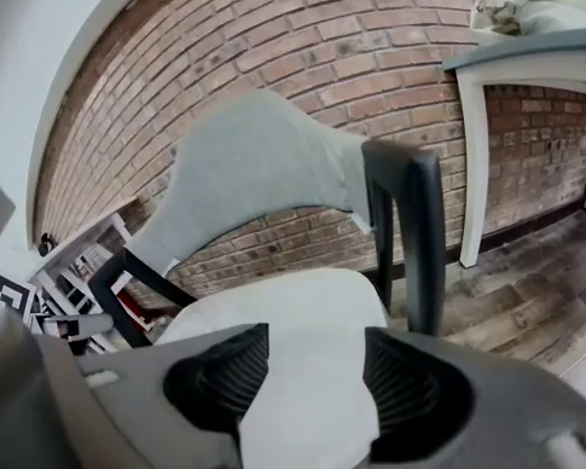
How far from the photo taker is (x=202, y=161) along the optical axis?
0.38 metres

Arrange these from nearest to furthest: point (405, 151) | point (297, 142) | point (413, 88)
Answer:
point (405, 151), point (297, 142), point (413, 88)

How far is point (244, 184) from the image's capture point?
1.272ft

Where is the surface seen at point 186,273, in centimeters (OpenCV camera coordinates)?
(-55.4, 20.0, 88.3)

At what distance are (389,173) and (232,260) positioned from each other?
0.77 meters

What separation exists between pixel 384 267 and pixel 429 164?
0.20m

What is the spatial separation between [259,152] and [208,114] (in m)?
0.16

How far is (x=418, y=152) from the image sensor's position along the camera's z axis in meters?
0.08

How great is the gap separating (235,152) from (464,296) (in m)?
0.90

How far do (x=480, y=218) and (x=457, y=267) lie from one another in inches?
9.78

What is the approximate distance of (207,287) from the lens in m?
0.91

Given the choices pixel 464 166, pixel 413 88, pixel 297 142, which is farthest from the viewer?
pixel 464 166

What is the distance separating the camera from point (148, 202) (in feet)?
2.24

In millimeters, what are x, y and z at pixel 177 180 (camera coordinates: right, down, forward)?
(-268, -123, 384)

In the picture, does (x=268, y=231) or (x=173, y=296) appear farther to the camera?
(x=268, y=231)

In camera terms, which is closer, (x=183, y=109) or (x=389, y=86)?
(x=389, y=86)

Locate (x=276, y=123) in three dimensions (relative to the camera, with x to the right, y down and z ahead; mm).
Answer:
(-34, -201, 306)

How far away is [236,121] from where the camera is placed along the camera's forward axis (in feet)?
1.11

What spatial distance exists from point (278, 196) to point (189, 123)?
0.43 metres

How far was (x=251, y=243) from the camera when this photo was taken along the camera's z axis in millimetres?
722

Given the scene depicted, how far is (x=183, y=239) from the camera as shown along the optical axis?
40.1 centimetres

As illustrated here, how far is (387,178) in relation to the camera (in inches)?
4.56

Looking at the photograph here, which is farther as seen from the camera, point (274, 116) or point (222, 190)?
point (222, 190)
